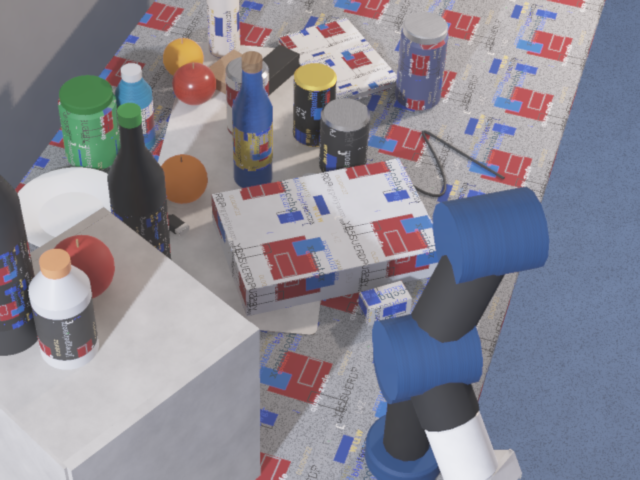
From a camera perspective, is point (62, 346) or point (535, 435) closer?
point (62, 346)

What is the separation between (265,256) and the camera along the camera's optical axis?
5.818 feet

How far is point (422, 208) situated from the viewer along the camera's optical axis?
184.9cm

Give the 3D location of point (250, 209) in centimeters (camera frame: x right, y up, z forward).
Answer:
(-10.0, 4.4, 183.6)

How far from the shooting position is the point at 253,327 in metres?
1.388

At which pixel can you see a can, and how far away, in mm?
[343, 135], 1891 mm

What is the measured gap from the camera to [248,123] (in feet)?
6.059

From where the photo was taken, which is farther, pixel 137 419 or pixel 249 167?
pixel 249 167

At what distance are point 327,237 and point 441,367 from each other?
25.86 inches

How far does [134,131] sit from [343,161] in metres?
0.416

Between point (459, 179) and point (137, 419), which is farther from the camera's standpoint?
point (459, 179)

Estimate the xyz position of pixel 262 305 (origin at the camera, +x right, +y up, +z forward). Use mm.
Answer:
(-79, -90, 1762)

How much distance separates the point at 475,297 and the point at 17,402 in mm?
491

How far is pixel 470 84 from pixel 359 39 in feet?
0.686

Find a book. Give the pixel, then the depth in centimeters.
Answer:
(343, 57), 215.5 centimeters

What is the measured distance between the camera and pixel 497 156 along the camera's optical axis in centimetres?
201.5

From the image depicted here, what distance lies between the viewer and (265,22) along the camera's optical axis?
2.239m

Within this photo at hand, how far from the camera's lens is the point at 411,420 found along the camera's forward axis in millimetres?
1510

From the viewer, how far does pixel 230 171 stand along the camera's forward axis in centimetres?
197.1
